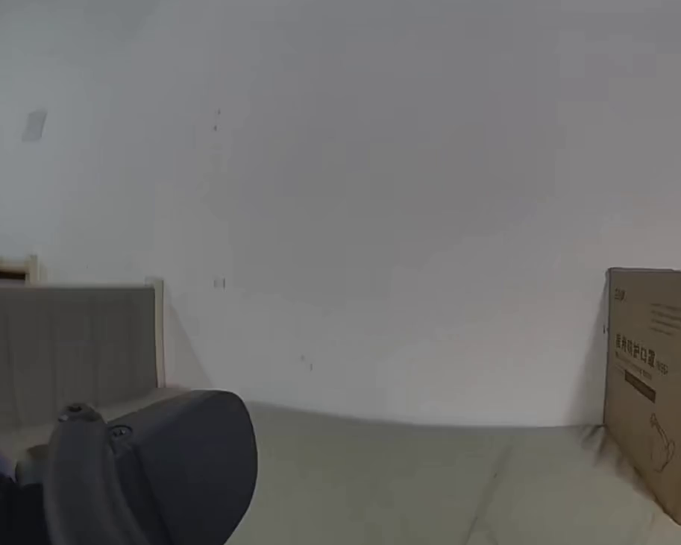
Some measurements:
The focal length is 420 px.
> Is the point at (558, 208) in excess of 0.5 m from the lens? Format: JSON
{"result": true}
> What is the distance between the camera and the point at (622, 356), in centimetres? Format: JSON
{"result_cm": 94.1}
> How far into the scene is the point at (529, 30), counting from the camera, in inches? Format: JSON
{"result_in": 44.7}
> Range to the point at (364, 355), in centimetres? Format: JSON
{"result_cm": 131.4}
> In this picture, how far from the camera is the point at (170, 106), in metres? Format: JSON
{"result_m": 1.563}
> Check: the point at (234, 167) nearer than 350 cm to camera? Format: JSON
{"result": true}
